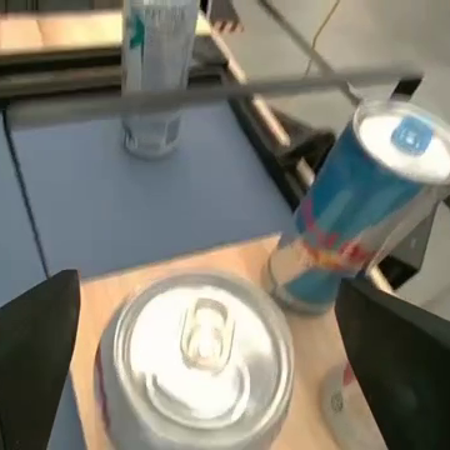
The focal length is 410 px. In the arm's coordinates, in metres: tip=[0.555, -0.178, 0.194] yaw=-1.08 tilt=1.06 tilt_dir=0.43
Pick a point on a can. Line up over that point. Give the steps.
Can: at (194, 363)
Where the gripper would land: (204, 328)
Error right in the image ≈ -0.003 m
Error up in the image ≈ -0.011 m
Image right, in the arm's axes = (cos(yaw), sin(yaw)) = (cos(-1.08), sin(-1.08)) = (0.471, -0.882)
Image up, in the arm's axes = (-sin(yaw), cos(yaw)) = (0.882, 0.471)
Move = error right × image right + error up × image up = -0.003 × (0.471, -0.882) + (-0.011) × (0.882, 0.471) = (-0.011, -0.003) m
Goal = tip + move = (0.555, -0.178) + (-0.011, -0.003) = (0.544, -0.181) m
Length of the move = √((-0.011)² + (-0.003)²) = 0.011 m
Already lined up (within 0.02 m)? 0.011 < 0.02, so yes
